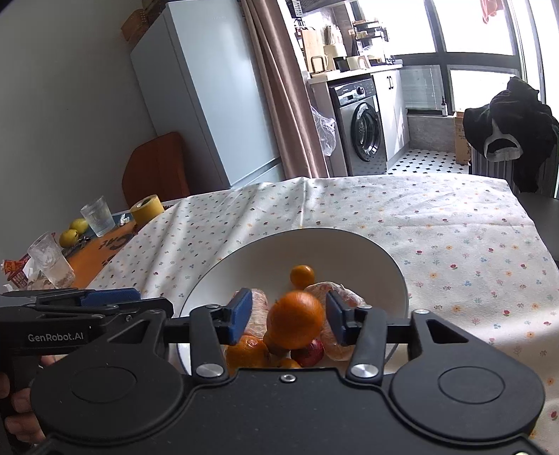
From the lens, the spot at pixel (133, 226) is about 60.5 cm away.
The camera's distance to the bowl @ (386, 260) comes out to 21.9 cm.
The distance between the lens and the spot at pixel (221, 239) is 40.9 cm.
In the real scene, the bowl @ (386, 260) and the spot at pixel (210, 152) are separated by 96.2 cm, point to point.
